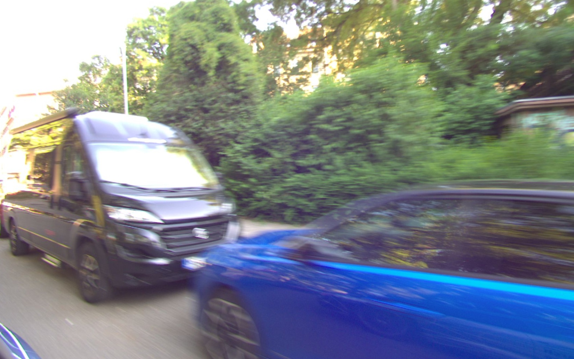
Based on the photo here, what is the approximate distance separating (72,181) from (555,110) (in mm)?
11806

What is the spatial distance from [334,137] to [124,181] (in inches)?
237

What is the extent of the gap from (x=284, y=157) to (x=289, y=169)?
40 centimetres

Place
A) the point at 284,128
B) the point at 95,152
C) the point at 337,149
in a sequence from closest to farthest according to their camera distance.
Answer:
the point at 95,152, the point at 337,149, the point at 284,128

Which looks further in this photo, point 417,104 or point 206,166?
point 417,104

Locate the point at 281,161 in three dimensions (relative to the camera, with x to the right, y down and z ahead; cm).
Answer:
(-14, -48, 984)

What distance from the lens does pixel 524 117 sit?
9948 mm

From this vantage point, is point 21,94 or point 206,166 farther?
point 21,94

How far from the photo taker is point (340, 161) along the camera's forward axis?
855 cm

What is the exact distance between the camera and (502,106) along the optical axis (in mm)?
11163

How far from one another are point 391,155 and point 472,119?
5.40m

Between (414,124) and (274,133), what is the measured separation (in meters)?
4.37

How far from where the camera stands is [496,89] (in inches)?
475

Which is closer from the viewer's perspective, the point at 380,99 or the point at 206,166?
the point at 206,166

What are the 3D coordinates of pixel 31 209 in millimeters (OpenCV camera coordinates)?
(-4314, 495, 6005)

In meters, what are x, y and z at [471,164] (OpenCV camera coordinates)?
(3.69, -0.30, 6.82)

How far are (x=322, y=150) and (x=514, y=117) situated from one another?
249 inches

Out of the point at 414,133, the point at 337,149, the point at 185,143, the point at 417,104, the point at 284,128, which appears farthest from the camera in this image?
the point at 284,128

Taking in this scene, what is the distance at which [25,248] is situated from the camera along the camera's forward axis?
22.5ft

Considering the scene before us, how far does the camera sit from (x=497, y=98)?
1144 cm

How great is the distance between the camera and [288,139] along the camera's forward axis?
33.7 ft

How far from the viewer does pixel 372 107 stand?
8.49m

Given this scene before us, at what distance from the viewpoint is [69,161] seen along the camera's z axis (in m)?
5.08
